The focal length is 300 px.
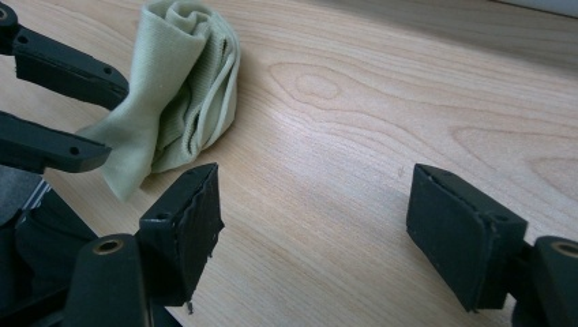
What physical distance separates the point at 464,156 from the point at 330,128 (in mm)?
57

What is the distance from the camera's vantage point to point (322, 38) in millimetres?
158

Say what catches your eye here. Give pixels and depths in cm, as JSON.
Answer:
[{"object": "cloth", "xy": [177, 87], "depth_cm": 14.8}]

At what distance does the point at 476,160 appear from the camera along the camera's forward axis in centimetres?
11.6

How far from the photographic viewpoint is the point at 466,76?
4.98 inches

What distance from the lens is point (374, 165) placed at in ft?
0.42

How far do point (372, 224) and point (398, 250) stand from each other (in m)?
0.01

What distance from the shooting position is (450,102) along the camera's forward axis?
0.13 m

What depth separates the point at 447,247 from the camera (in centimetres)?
7.8

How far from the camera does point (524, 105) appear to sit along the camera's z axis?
116 mm

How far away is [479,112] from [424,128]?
0.071 feet

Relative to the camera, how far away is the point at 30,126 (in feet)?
0.34

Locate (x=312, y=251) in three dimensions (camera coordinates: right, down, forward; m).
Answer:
(0.010, 0.038, 0.126)

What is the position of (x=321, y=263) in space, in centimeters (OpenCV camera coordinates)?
(1.4, 4.2, 12.4)

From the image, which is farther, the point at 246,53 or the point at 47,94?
the point at 47,94

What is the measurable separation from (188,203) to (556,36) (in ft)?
0.51

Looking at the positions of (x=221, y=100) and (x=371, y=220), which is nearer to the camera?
(x=371, y=220)

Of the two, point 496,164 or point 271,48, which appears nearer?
point 496,164
